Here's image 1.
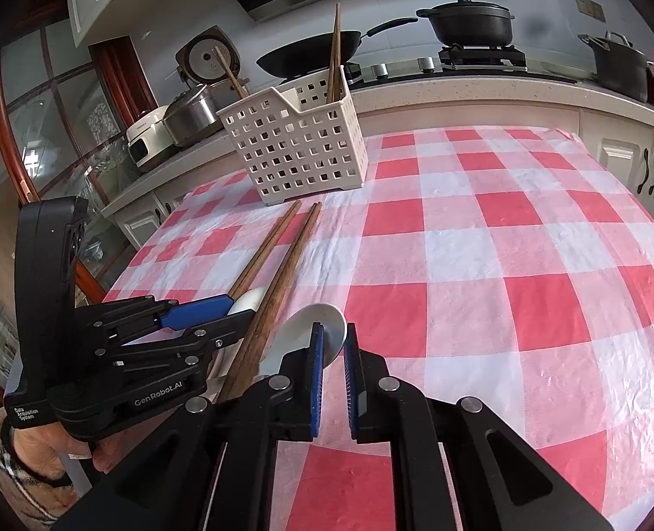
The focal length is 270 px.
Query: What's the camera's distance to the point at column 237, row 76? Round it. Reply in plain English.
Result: Its depth is about 0.84 m.
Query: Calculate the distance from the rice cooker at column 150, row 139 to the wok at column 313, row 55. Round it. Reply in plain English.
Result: Just about 0.72 m.
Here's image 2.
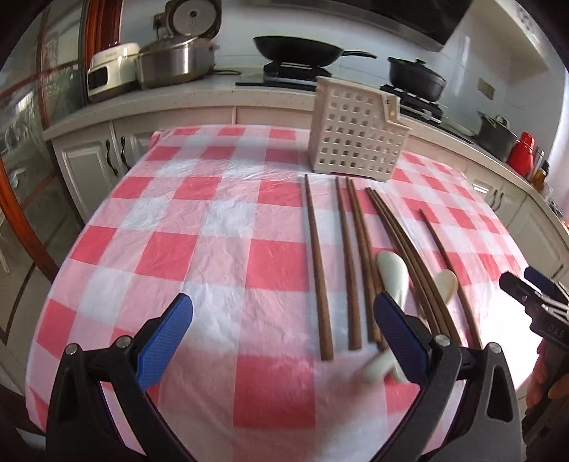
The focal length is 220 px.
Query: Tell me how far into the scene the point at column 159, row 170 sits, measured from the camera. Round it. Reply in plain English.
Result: Close to 0.31 m.
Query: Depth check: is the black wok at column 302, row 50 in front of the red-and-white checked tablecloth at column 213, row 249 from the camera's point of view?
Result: no
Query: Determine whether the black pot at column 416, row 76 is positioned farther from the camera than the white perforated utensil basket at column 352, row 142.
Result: yes
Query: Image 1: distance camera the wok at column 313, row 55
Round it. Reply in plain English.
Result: I'd say 0.51 m.
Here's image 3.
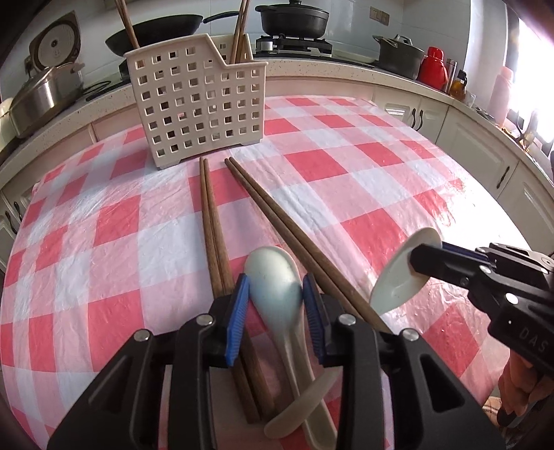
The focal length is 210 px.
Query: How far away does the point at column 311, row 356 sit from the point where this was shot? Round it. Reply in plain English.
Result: 0.11 m or so.
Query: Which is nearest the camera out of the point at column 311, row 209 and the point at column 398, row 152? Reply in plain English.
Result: The point at column 311, row 209.
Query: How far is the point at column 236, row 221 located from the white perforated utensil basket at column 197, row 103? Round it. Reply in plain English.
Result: Straight line: 0.14 m.
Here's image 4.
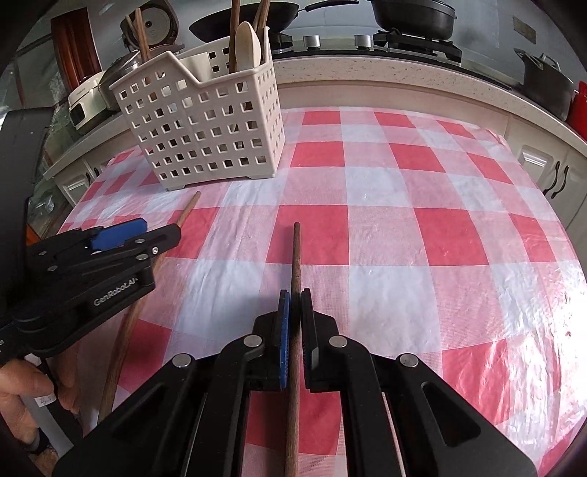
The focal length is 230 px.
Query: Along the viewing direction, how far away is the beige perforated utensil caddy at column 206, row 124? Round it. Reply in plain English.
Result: It's about 0.17 m away.
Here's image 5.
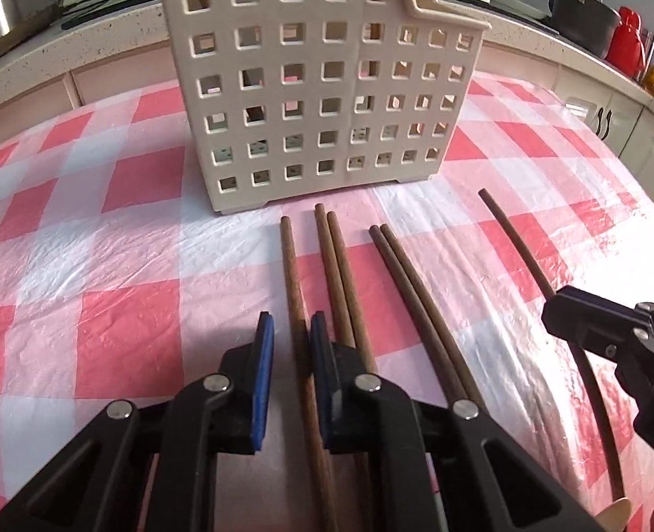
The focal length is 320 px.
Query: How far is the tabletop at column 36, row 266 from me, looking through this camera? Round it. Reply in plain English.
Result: About 0.13 m from the camera.
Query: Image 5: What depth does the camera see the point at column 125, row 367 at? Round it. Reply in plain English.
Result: Maybe 0.11 m.
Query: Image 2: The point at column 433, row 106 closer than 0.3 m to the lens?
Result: no
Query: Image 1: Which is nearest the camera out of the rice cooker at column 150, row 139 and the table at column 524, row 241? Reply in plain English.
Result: I'd say the table.
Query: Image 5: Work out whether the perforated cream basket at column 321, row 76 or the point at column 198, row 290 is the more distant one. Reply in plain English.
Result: That would be the point at column 198, row 290.
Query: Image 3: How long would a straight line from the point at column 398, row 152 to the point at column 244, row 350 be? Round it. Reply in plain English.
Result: About 0.33 m apart.
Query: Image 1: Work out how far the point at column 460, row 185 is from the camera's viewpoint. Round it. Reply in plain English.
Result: I'd estimate 0.25 m.
